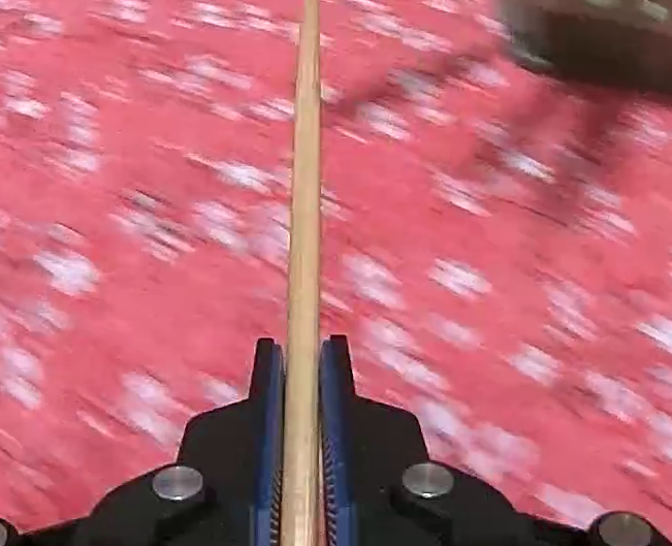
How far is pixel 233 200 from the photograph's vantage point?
155mm

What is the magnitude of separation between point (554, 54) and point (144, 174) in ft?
0.442

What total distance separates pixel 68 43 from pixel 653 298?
0.617ft

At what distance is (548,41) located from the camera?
0.188 m

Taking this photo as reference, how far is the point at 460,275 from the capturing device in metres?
0.150

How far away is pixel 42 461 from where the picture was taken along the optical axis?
0.116m

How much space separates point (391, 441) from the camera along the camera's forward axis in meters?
0.090

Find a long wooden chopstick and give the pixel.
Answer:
(306, 188)

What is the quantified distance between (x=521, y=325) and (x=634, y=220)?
0.171 feet

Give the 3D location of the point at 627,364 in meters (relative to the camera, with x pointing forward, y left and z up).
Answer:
(0.141, -0.070, -0.023)

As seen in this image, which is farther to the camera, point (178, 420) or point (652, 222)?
point (652, 222)

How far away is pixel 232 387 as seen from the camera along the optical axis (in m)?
0.130

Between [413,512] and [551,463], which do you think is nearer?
[413,512]

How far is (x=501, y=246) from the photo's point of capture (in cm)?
15.6

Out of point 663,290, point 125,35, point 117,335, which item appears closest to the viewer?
point 117,335

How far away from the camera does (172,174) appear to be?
157 millimetres

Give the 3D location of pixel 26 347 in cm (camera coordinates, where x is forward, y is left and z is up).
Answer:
(12.8, 6.7, -1.8)
